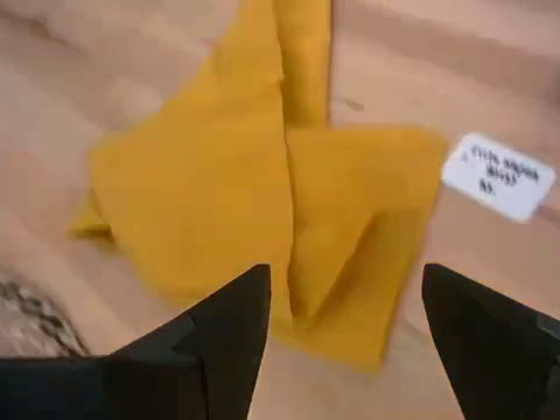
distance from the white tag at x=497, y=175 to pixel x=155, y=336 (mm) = 188
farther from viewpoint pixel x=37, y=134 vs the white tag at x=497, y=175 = pixel x=37, y=134
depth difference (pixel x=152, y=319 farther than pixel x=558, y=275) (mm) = 60
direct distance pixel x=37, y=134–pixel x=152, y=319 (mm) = 199
